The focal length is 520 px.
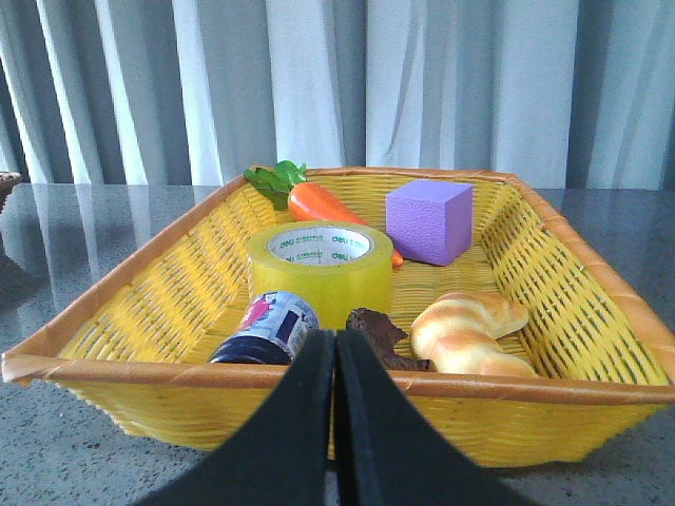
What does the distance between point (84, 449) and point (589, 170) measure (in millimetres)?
695

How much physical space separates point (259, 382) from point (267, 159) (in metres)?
0.629

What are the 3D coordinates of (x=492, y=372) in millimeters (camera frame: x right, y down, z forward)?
(79, 66, 259)

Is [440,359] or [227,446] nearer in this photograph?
[227,446]

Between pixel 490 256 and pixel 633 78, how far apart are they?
36.5 centimetres

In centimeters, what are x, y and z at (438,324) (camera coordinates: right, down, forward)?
(6.1, 4.9, 30.4)

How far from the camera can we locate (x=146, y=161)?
0.793 m

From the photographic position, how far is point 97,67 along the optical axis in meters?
0.761

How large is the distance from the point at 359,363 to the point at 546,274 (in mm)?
302

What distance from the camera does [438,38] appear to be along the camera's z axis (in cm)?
67.1

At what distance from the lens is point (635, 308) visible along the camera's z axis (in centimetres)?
25.7

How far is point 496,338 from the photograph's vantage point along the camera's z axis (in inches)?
13.45

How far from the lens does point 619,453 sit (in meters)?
0.267

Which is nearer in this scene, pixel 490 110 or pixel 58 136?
pixel 490 110

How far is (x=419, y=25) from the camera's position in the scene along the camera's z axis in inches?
25.77

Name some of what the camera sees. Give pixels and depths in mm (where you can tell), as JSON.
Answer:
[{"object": "carrot", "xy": [328, 203], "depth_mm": 498}, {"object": "dark bottle", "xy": [266, 330], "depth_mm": 280}, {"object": "croissant", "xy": [464, 332], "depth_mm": 292}, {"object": "purple cube", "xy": [426, 219], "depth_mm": 453}, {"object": "yellow basket", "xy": [243, 409]}]

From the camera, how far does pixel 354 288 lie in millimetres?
328

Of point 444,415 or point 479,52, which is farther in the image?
point 479,52
